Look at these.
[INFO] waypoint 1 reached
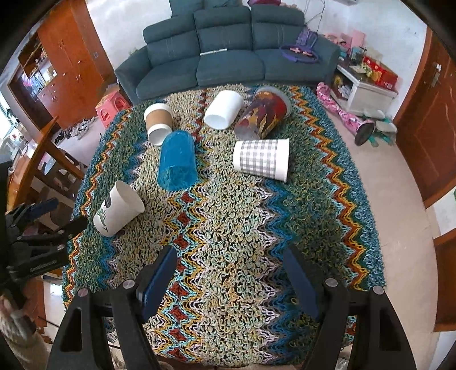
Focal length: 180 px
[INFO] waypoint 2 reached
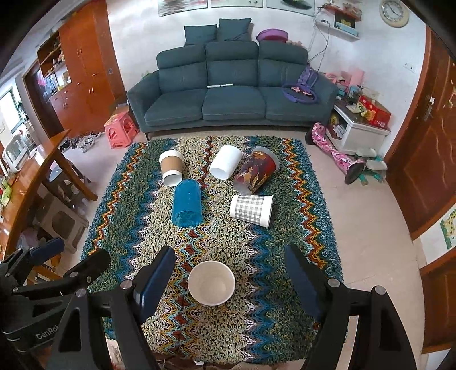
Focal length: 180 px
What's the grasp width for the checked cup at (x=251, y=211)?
2 inches
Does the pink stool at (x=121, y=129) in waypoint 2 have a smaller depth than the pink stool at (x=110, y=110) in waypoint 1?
no
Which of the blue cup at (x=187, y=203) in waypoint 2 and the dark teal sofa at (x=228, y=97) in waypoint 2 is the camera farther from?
the dark teal sofa
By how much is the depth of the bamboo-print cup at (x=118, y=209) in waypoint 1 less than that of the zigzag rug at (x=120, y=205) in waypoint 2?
8 inches
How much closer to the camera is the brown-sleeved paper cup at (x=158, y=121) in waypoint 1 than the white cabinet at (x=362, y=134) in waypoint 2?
35 inches
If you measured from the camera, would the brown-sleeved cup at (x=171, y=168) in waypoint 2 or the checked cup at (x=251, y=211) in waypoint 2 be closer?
the checked cup
